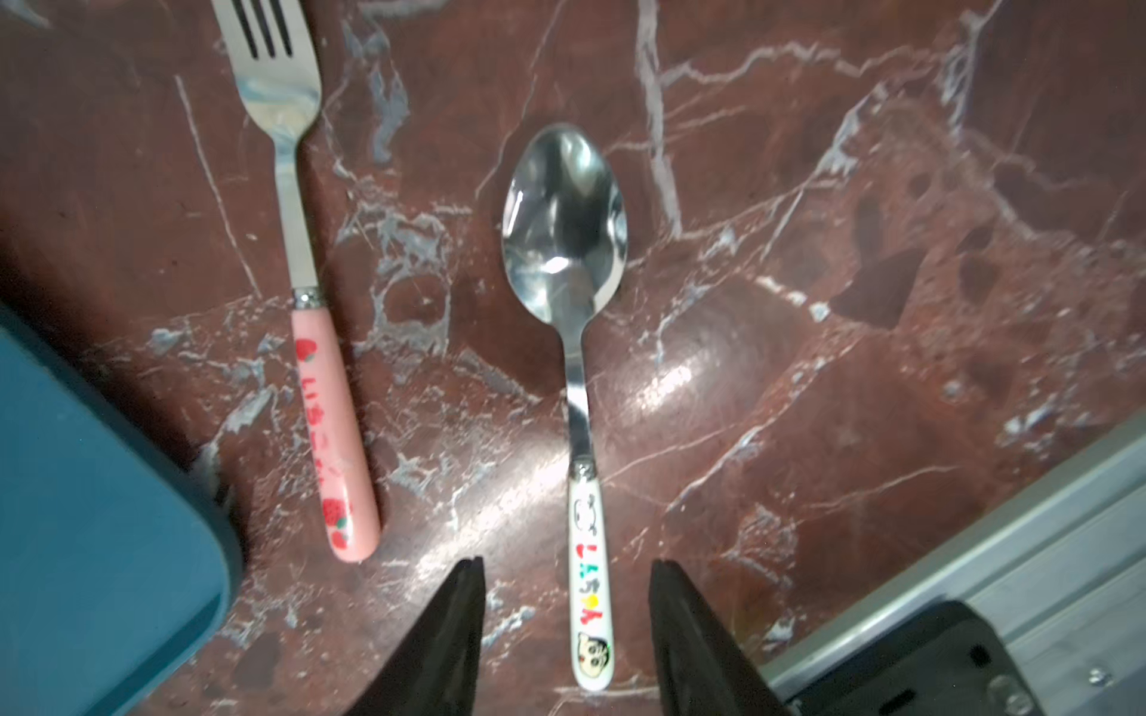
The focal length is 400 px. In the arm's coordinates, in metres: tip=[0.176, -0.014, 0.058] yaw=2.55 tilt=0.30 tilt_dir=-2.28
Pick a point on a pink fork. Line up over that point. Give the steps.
Pink fork: pixel (332, 421)
Going straight down, the gripper lands at: (562, 484)
Error right in the picture ~ -0.072 m
Error up in the picture ~ 0.025 m
Picture right, in the arm's axes = (cos(yaw), sin(yaw)) = (cos(2.55), sin(2.55)) = (-0.830, 0.558)
Picture up, in the arm's axes = (-sin(yaw), cos(yaw)) = (-0.558, -0.830)
Move = error right * picture right + error up * picture up = -0.072 * (-0.830, 0.558) + 0.025 * (-0.558, -0.830) = (0.046, -0.061) m
New position = tip + move = (0.176, -0.014) + (0.046, -0.061) = (0.222, -0.075) m
Distance to move = sqrt(0.046**2 + (-0.061)**2) = 0.076 m
Lined up already (within 0.02 m)? 0.076 >= 0.02, so no
